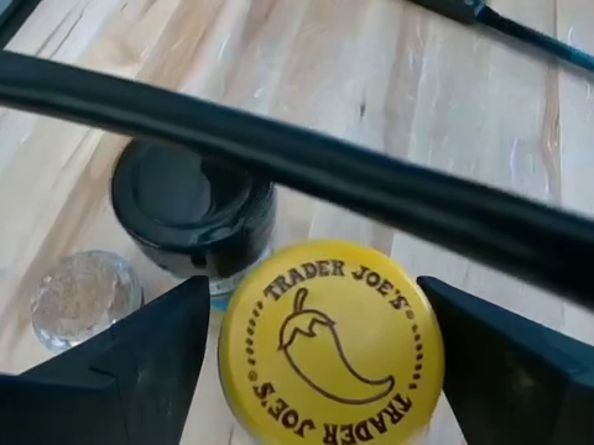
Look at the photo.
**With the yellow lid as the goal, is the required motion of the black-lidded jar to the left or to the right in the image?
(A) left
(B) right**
B

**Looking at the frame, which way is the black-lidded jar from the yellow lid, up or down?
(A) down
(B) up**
B

